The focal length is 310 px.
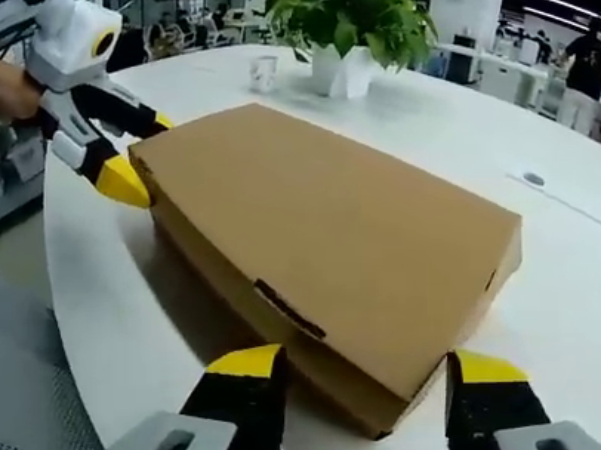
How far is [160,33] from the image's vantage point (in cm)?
463.9

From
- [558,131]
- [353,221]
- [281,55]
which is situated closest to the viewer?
[353,221]

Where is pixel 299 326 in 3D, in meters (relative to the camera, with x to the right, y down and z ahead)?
(-0.001, 0.038, 0.113)

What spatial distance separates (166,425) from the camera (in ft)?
0.205

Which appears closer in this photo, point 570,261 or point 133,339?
point 133,339

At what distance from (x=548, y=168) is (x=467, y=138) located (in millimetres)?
172

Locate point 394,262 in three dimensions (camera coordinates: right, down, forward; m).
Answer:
(0.041, 0.017, 0.133)

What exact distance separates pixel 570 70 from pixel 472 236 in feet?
9.401

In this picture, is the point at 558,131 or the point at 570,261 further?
the point at 558,131

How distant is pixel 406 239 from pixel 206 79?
0.901 metres

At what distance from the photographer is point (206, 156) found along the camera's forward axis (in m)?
0.229

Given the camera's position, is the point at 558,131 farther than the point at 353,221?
Yes

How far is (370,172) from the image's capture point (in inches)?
7.61

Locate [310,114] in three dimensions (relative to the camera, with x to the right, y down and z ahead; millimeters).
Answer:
(14, -210, 574)

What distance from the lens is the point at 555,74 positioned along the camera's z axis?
185.0cm

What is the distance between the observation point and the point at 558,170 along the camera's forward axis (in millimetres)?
429

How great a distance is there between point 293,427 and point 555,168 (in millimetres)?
600

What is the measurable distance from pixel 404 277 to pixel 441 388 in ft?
0.357

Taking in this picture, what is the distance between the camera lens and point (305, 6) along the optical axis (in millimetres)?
522

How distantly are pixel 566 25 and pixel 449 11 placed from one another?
2.648 metres

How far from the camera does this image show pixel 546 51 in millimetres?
3575

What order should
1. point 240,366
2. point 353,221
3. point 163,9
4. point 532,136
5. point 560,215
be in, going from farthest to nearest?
point 163,9 > point 532,136 > point 560,215 > point 353,221 > point 240,366

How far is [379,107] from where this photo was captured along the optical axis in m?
0.628
